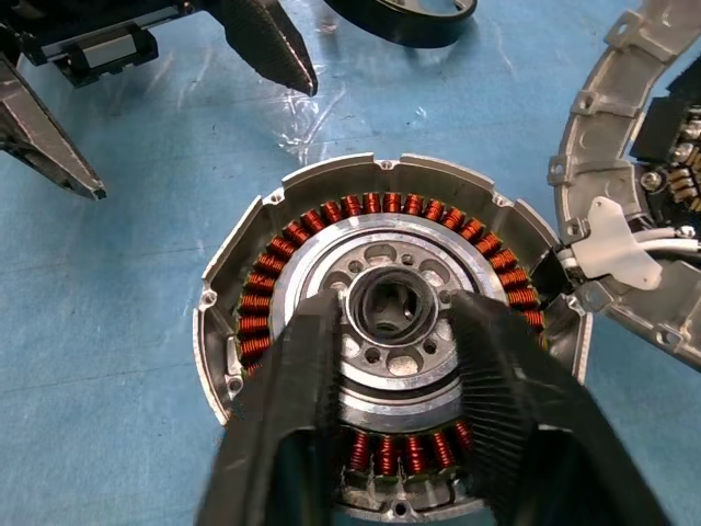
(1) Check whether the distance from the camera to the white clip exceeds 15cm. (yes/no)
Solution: No.
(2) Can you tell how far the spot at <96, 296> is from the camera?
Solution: 14.9cm, roughly.
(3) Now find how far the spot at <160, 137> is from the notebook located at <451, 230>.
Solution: I don't see a notebook.
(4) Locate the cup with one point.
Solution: No cup in view, so I can't say.
